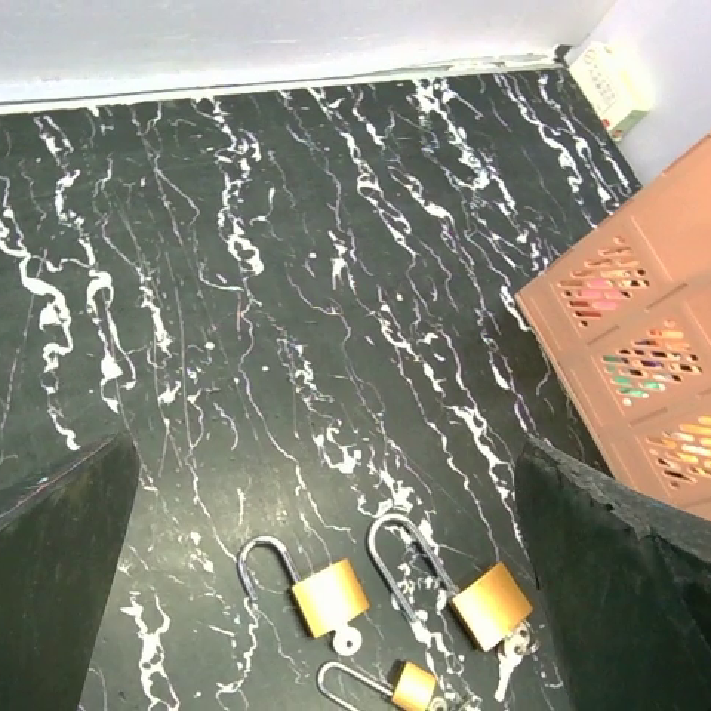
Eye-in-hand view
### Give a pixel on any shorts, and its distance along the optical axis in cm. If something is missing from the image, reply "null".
null

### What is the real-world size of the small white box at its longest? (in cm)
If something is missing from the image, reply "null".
12

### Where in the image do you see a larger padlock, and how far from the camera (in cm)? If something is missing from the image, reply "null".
492,605, 50 cm

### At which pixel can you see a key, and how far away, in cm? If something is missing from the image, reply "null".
347,642, 47 cm

